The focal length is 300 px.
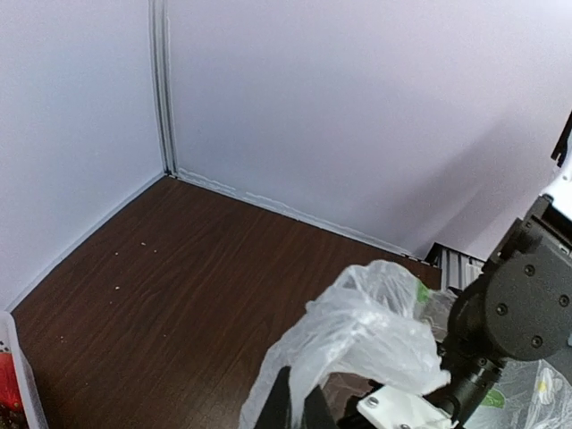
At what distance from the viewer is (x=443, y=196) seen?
0.545 m

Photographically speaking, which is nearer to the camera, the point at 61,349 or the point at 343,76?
the point at 61,349

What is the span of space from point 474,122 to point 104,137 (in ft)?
2.377

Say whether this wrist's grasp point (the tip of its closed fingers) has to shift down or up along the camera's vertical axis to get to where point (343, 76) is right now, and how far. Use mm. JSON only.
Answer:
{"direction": "up", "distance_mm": 315}

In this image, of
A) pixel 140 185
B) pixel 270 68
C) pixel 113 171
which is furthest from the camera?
pixel 140 185

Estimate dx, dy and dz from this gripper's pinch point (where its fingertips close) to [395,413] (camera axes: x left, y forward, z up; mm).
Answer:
(-56, 45, -53)

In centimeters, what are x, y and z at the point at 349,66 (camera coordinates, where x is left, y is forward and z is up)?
(-9.9, 47.3, 27.5)

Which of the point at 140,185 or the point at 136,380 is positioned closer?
the point at 136,380

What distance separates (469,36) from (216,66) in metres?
0.489

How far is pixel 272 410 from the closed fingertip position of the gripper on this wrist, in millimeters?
28

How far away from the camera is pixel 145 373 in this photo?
0.361 meters

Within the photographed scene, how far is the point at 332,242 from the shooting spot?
606 mm

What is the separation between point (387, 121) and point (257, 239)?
1.096ft

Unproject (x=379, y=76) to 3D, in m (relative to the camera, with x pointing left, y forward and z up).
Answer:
(-0.148, 0.463, 0.254)

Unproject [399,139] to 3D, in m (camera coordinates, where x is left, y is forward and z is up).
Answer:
(-0.194, 0.518, 0.155)

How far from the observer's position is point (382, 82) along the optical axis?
0.468 m

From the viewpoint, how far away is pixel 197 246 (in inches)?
22.02

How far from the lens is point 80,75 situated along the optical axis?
42.5 cm

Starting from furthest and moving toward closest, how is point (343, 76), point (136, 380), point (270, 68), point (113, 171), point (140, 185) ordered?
point (140, 185) > point (113, 171) > point (270, 68) > point (343, 76) > point (136, 380)

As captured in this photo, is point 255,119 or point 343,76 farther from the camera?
point 255,119

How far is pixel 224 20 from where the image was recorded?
1.619 feet

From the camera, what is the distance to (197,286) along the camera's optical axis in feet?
1.607

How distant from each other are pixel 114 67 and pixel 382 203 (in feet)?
2.085

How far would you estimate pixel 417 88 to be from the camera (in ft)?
1.470

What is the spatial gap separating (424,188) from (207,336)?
1.561 feet

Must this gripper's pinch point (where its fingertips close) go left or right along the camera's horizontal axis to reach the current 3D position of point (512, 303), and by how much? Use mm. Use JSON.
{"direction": "right", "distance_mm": 111}

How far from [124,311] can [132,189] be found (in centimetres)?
35.6
